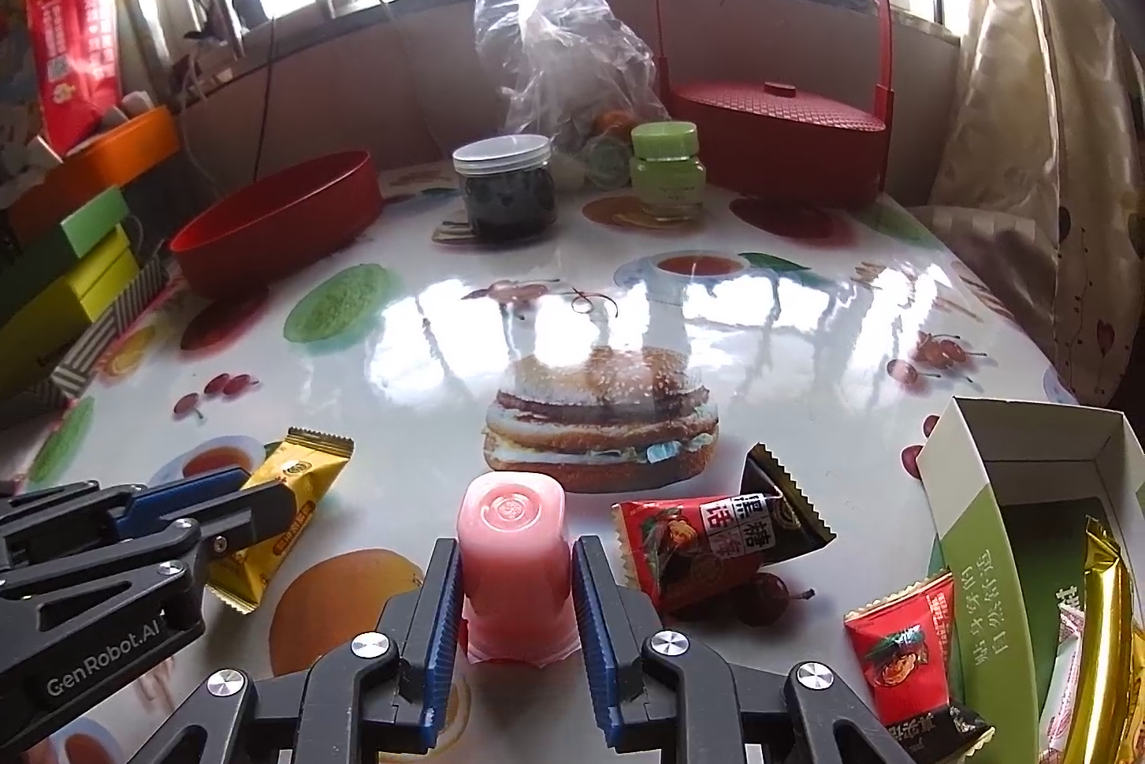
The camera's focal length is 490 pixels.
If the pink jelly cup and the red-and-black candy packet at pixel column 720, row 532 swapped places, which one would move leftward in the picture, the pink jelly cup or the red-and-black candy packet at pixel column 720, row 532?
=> the red-and-black candy packet
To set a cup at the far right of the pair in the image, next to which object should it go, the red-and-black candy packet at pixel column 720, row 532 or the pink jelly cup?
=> the red-and-black candy packet
